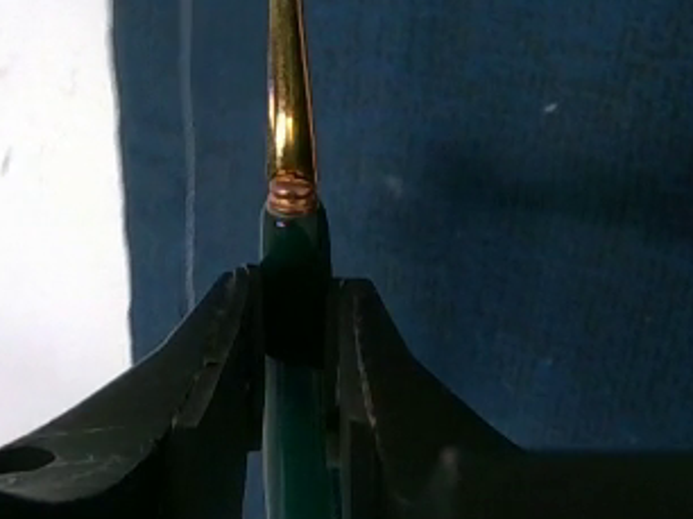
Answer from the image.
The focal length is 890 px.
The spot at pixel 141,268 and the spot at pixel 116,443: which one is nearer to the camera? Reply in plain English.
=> Depth-wise, of the spot at pixel 141,268 and the spot at pixel 116,443, the nearer is the spot at pixel 116,443.
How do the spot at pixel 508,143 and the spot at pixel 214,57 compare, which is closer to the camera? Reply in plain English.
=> Comparing how far the spot at pixel 508,143 and the spot at pixel 214,57 are from the camera, the nearer is the spot at pixel 508,143.
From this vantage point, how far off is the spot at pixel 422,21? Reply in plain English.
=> Seen from the camera, the spot at pixel 422,21 lies at a depth of 0.160 meters.
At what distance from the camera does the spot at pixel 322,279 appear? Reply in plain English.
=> The spot at pixel 322,279 has a depth from the camera of 0.142 meters.
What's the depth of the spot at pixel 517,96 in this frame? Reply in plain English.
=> The z-distance from the camera to the spot at pixel 517,96 is 0.157 meters.
